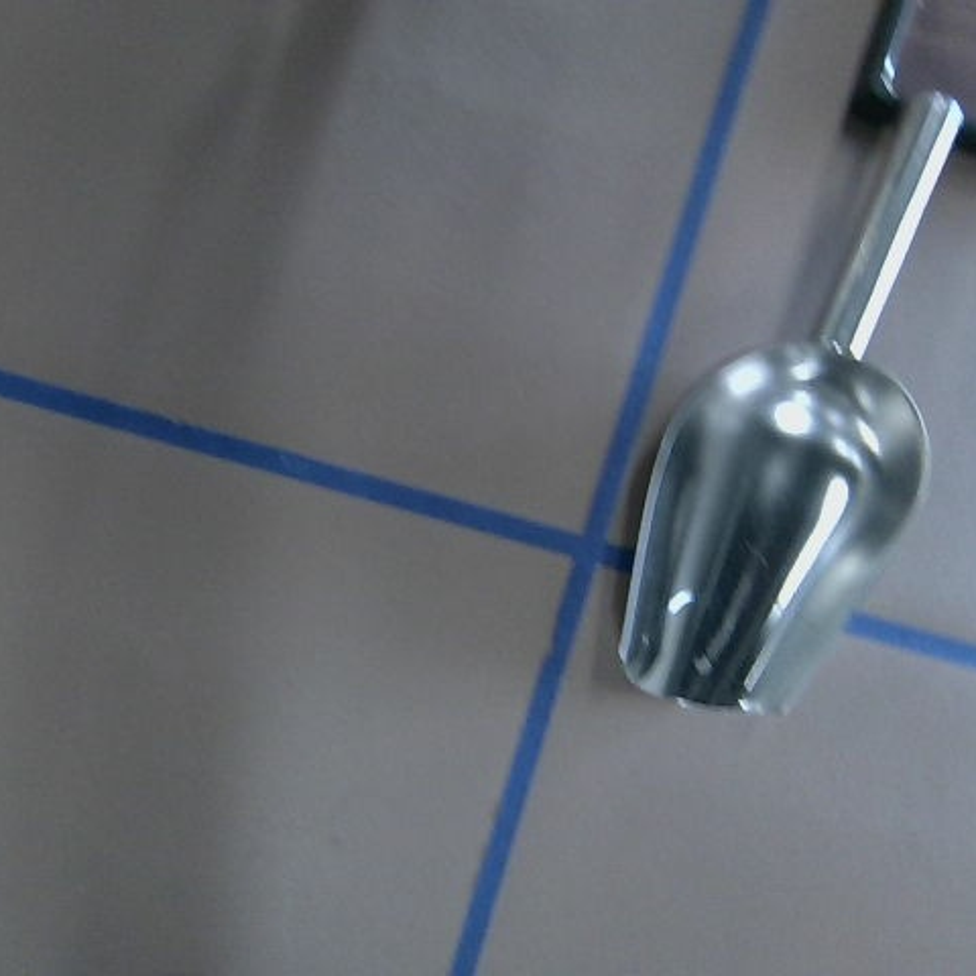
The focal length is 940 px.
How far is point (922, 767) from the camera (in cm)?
38.9
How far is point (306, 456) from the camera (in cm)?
37.2
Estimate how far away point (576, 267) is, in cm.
38.1
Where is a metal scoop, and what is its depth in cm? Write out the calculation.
Location: (775, 523)
Edges: (739, 358), (929, 476)
Apparent size = sqrt((929 - 739)^2 + (476 - 358)^2) = 224 px
True size ≈ 8.6 cm
Distance = focal length * true size / apparent size = 940 * 8.6 / 224 = 36.1 cm
